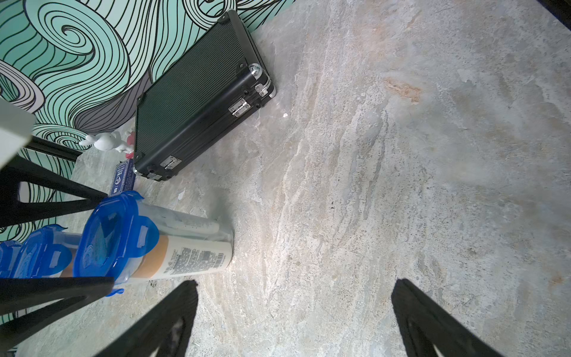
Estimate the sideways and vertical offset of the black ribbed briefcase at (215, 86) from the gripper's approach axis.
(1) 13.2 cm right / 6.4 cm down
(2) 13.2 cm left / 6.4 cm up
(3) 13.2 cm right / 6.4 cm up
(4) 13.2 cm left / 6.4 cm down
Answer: (2)
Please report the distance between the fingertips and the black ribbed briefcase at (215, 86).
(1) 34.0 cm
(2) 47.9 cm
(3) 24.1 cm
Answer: (1)
